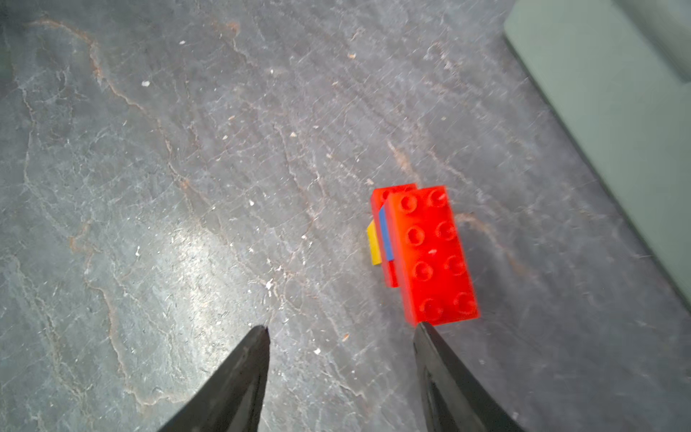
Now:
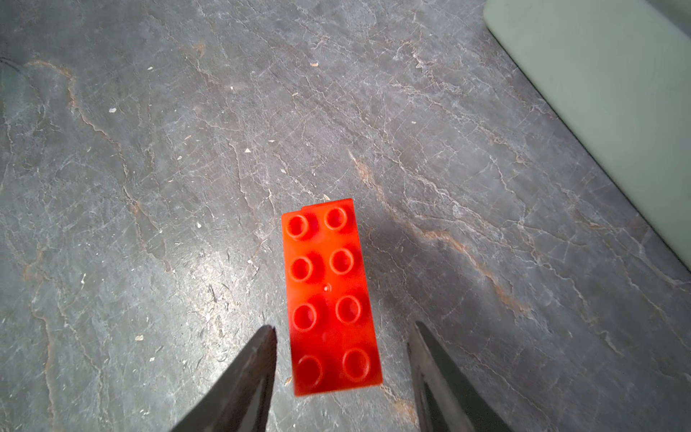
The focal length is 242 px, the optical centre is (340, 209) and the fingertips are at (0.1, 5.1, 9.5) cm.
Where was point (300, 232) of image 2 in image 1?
[410, 208]
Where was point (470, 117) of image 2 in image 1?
[490, 117]
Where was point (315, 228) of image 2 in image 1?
[422, 205]
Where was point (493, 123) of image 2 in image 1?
[509, 124]
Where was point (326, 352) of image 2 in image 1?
[441, 296]
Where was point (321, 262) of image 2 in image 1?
[430, 231]
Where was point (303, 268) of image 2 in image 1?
[417, 236]
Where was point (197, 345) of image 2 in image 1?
[261, 309]
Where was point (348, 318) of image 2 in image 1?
[456, 271]
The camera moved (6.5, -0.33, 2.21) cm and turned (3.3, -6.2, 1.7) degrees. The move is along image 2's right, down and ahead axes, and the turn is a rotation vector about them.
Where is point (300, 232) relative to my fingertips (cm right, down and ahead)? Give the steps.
Same point in image 1: (410, 208)
Lens distortion: small
Corrected for the turn = (410, 208) rotated by (-3.3, 6.2, -1.7) degrees = (440, 220)
Disparity in x = 440 − 300 = 140 px
Pixels from centre = 440 − 340 = 100 px
Depth = (focal length × move right − pixels from centre × move ahead) ÷ disparity = (242 × 6.5 − 100 × 2.21) ÷ 140 = (1573 − 221) ÷ 140 = 1352 ÷ 140 = 9.7 cm
Right of the camera = (x − centre x) × depth ÷ focal length = (300 − 340) × 9.7 ÷ 242 = -1.6 cm
Down from the camera = (y − centre y) × depth ÷ focal length = (232 − 209) × 9.7 ÷ 242 = 0.9 cm
From the fingertips = (right, down, depth) − fingertips = (-1.6, 0.9, 9.7) − (0.1, 5.1, 9.5) = (-1.7, -4.2, 0.2) cm
Between the fingers? no
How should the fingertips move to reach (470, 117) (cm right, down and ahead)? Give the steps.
Same point in image 1: (490, 117)
Lens distortion: small
Corrected for the turn = (490, 117) rotated by (-3.3, 6.2, -1.7) degrees = (522, 121)
Disparity in x = 522 − 470 = 52 px
Pixels from centre = 522 − 340 = 182 px
Depth = (focal length × move right − pixels from centre × move ahead) ÷ disparity = (242 × 6.5 − 182 × 2.21) ÷ 52 = (1573 − 402.22) ÷ 52 = 1170.78 ÷ 52 = 22.5 cm
Right of the camera ≈ 12.1 cm
Down from the camera ≈ -8.0 cm
From the fingertips = (right, down, depth) − fingertips = (12.1, -8.0, 22.5) − (0.1, 5.1, 9.5) = (12.0, -13.1, 13.0) cm
Between the fingers? no
